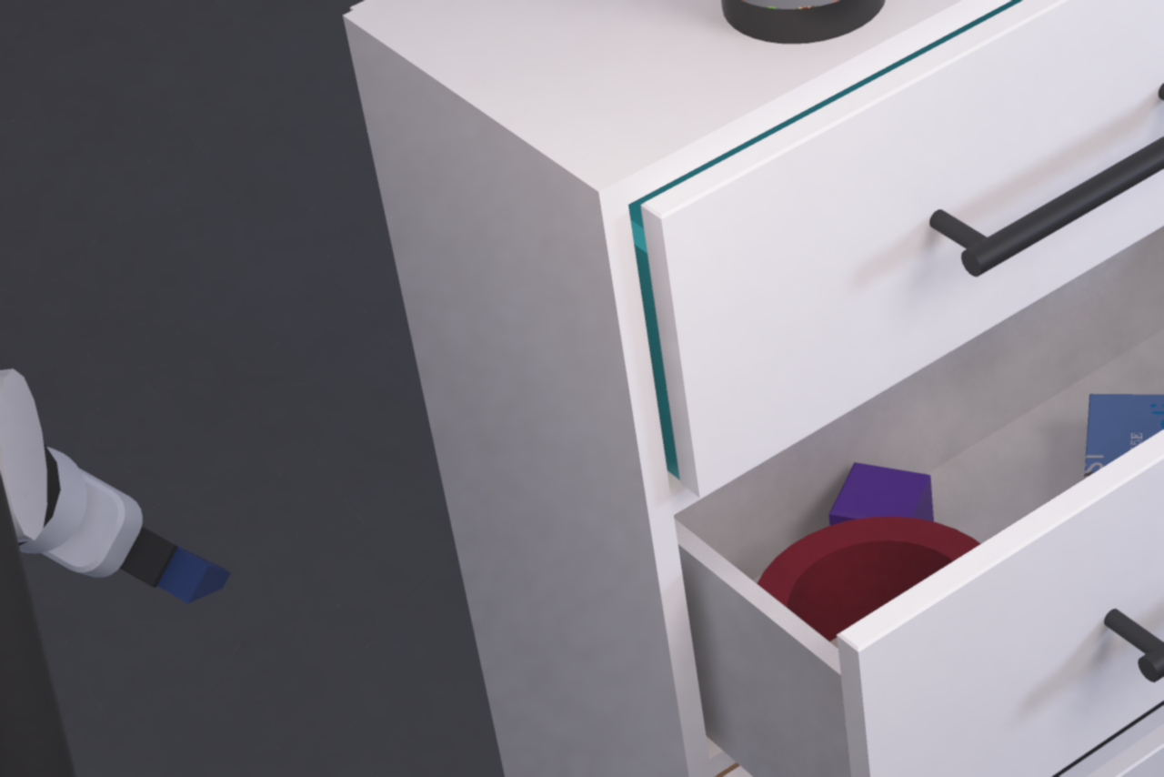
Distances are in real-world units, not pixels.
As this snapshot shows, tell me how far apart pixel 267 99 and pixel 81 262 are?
222 mm

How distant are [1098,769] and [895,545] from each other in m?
0.232

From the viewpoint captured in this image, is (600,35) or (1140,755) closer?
(600,35)

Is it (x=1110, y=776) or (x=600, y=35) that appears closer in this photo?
(x=600, y=35)

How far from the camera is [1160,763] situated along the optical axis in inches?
53.30

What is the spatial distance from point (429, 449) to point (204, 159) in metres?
0.407

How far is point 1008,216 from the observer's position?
1.096 m

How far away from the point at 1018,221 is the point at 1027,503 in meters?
0.230

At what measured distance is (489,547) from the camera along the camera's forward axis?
1227 mm

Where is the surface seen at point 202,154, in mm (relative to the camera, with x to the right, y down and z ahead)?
(-283, -174, 2119)

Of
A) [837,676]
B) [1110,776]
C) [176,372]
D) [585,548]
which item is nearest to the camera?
[837,676]

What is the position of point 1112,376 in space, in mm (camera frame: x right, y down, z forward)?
(245, -6, 1312)

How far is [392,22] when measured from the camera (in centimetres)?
108.2

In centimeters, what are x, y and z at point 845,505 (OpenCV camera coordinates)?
(11.2, 5.0, 121.5)

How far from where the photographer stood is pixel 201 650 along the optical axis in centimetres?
169.8

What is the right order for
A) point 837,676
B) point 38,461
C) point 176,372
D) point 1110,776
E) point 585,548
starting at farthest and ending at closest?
point 176,372, point 1110,776, point 38,461, point 585,548, point 837,676

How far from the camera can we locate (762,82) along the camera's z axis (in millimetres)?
1017

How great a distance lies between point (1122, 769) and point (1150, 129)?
35.6 centimetres

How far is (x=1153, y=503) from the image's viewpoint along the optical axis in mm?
1082

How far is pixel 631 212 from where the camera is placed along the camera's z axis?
3.975ft

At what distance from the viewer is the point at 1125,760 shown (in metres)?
1.344

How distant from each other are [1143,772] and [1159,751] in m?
0.013

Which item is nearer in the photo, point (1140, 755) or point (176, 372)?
point (1140, 755)
